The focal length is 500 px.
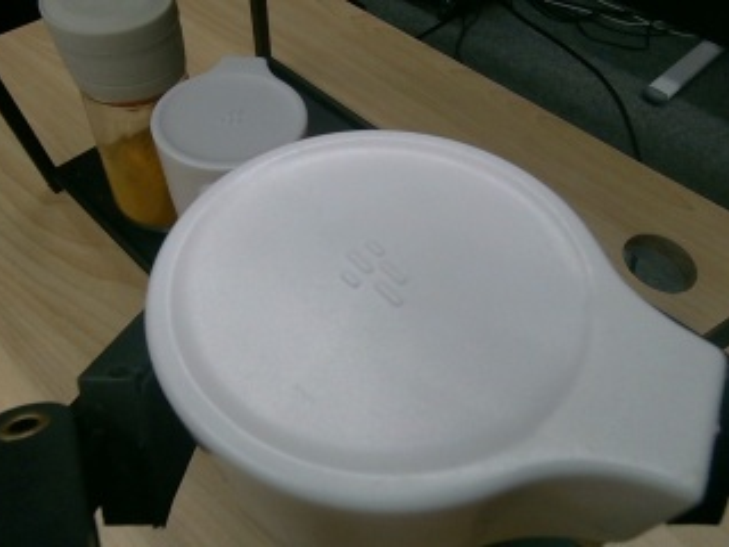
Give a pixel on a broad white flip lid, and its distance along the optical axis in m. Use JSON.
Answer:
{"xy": [404, 308], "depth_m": 0.058}

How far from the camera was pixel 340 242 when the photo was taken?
63mm

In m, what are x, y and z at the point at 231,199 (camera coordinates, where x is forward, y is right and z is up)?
(0.067, -0.018, 0.010)

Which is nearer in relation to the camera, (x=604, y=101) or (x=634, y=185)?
(x=634, y=185)

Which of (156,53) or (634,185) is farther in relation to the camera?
(634,185)

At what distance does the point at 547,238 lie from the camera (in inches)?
2.54

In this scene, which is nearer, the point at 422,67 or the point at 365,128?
the point at 365,128

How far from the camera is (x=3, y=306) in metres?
0.288

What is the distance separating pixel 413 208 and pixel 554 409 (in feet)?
0.098

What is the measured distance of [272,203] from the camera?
0.218 ft

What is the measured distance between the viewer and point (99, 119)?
0.239 meters

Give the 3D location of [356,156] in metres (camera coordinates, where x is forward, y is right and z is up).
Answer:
(0.072, -0.001, 0.017)

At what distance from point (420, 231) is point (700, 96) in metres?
1.849

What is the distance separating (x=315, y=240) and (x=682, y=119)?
1729mm

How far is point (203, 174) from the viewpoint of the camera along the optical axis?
173 mm

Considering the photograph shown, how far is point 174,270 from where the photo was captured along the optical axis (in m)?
0.060

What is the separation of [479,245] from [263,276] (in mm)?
27

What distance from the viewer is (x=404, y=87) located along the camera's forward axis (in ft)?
1.435
